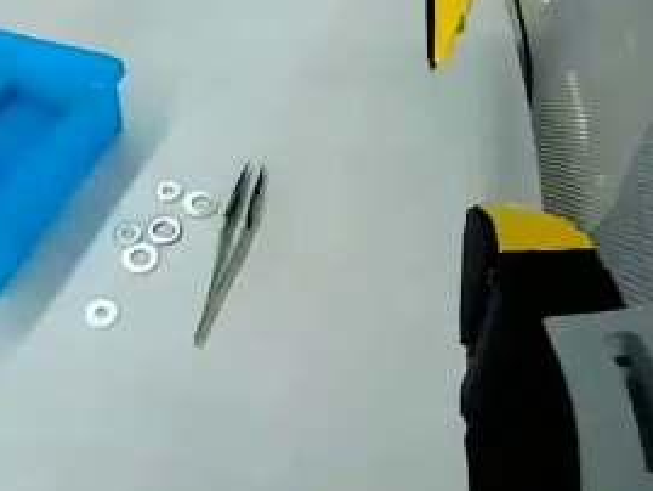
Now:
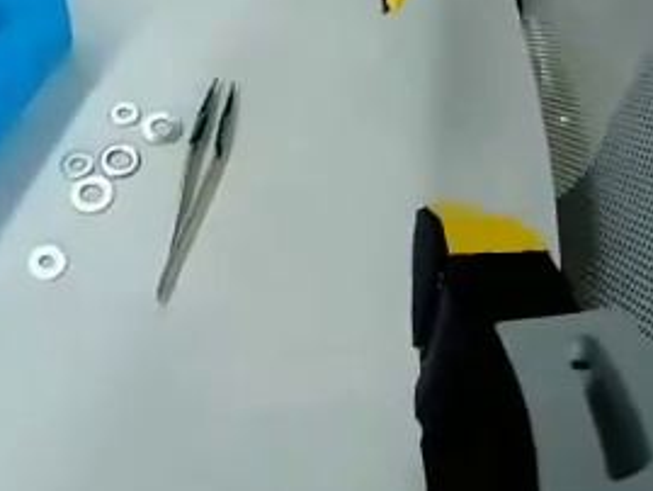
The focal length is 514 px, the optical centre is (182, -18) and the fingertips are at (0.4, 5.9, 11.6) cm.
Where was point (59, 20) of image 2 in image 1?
[111, 112]
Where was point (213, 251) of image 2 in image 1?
[249, 301]
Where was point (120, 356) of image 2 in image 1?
[161, 389]
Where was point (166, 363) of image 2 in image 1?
[207, 395]
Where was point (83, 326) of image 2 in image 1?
[131, 365]
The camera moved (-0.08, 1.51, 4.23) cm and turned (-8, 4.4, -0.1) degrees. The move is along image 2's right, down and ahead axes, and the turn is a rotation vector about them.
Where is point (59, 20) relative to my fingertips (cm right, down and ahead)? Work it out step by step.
In image 1: (111, 112)
Lens distortion: too large to triangulate
Depth by eye ≈ 27.4 cm
Right of the camera ≈ -6.7 cm
Down from the camera ≈ 2.1 cm
Offset = (right, down, depth) − fingertips = (-6.7, 2.1, 27.4) − (0.4, 5.9, 11.6) = (-7.1, -3.8, 15.8) cm
Between the fingers? no
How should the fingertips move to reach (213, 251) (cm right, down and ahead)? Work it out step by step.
In image 1: (249, 301)
Lens distortion: too large to triangulate
Depth by eye ≈ 18.9 cm
Right of the camera ≈ 1.3 cm
Down from the camera ≈ 11.0 cm
Offset = (right, down, depth) − fingertips = (1.3, 11.0, 18.9) − (0.4, 5.9, 11.6) = (0.9, 5.1, 7.3) cm
Between the fingers? no
